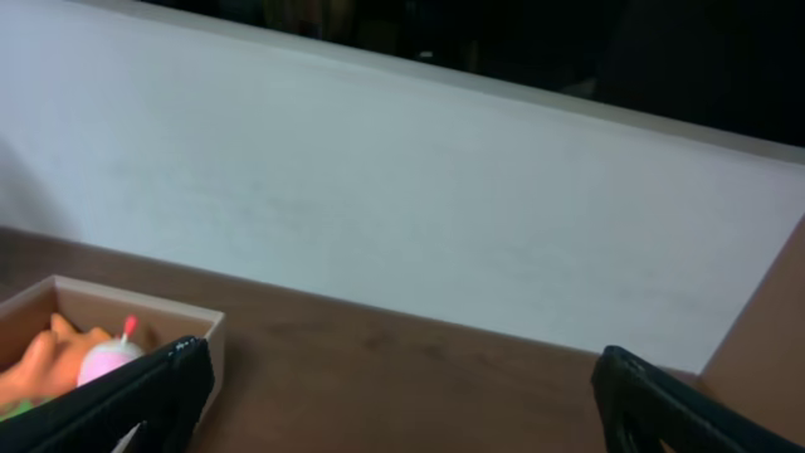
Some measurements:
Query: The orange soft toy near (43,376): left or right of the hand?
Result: left
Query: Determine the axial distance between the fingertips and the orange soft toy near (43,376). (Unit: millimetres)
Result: around 199 mm
